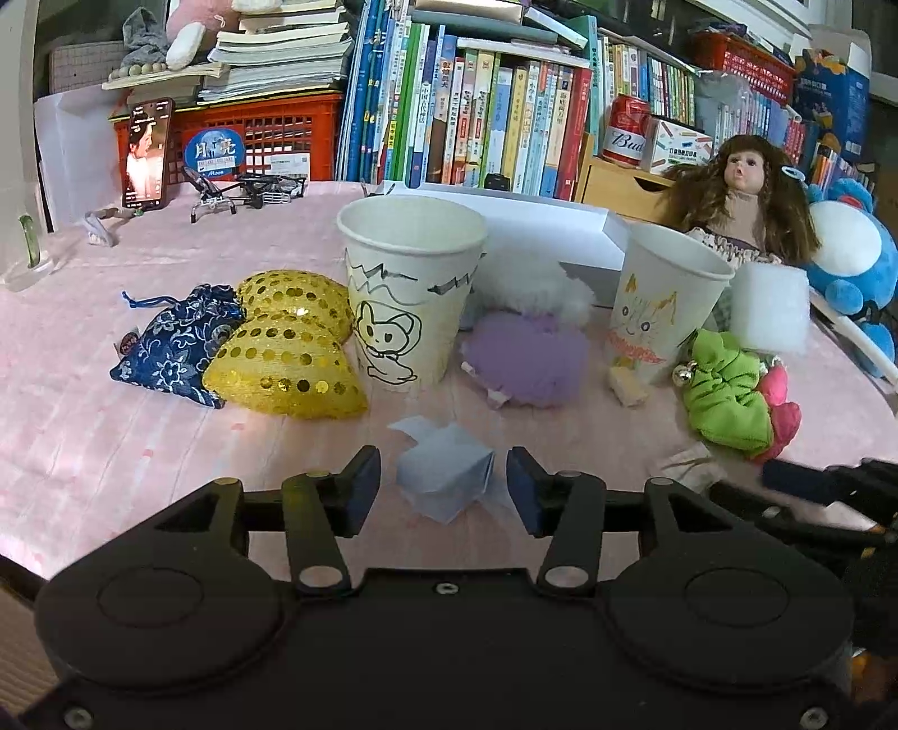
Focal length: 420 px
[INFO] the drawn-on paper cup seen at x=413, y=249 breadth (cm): 5.9
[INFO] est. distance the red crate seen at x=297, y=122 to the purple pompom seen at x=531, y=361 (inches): 19.5
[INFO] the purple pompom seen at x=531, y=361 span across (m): 0.068
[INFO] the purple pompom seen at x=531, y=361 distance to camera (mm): 218
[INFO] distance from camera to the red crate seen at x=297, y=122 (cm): 49.4
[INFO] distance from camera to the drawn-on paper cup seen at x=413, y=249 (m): 0.170
